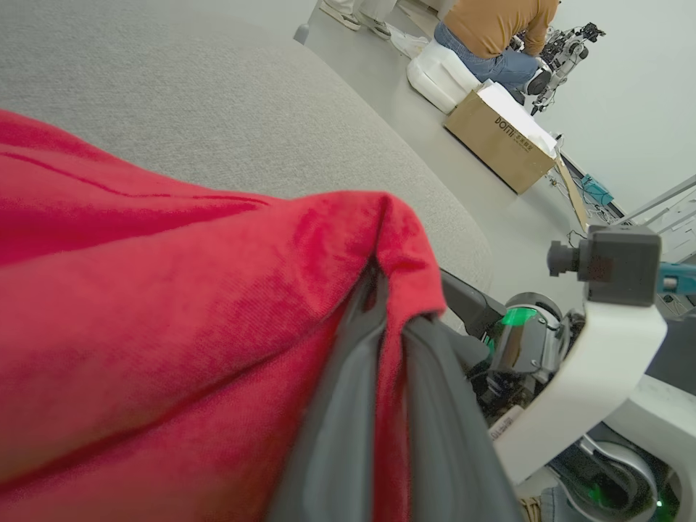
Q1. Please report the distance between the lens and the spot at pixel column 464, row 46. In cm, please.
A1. 193.0 cm

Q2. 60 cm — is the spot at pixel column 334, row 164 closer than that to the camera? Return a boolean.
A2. true

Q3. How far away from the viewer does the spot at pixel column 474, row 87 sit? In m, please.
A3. 1.820 m

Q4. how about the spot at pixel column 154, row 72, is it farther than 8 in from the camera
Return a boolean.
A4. true

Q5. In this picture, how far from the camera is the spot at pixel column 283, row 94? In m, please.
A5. 0.383 m

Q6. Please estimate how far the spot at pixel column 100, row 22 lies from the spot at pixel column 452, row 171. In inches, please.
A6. 59.6 in

